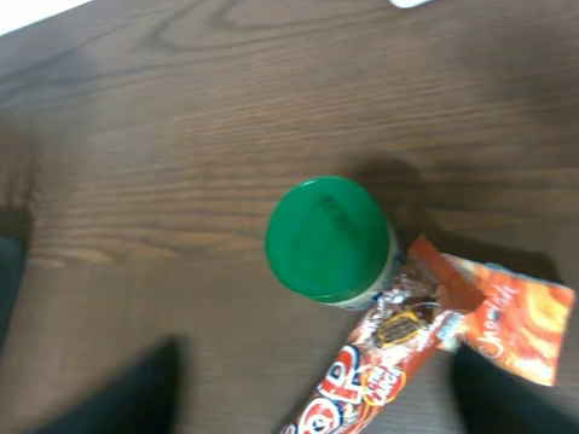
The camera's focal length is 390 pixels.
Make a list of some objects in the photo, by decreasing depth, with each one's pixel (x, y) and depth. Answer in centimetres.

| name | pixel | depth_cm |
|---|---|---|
| red snack bar | [427, 302] | 22.4 |
| orange snack packet | [520, 324] | 21.0 |
| green cup | [328, 241] | 20.7 |

